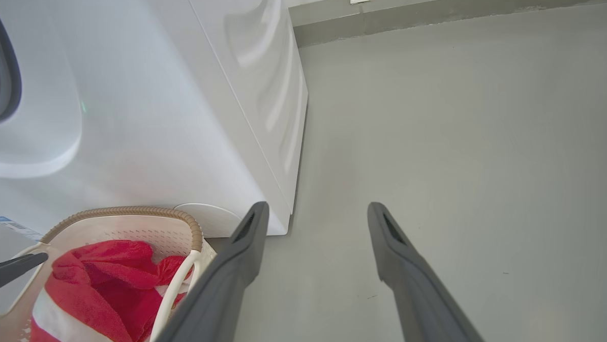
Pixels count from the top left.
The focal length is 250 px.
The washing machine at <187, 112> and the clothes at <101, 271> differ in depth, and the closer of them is the washing machine.
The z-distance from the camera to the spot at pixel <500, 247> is 35.3 cm.
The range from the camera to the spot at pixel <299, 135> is 56.7 cm.
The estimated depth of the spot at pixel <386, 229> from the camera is 8.8 cm.
